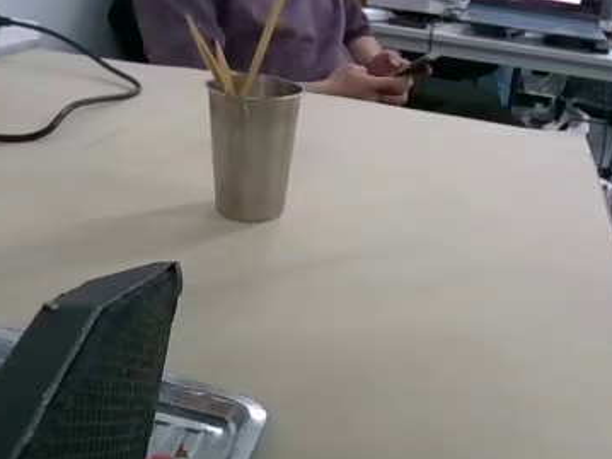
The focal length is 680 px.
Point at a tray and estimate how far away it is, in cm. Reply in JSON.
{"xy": [208, 429], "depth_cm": 25.7}
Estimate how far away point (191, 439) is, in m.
0.25
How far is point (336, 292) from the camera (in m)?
0.38
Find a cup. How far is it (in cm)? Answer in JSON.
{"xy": [253, 130], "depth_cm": 41.8}
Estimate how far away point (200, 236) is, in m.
0.42
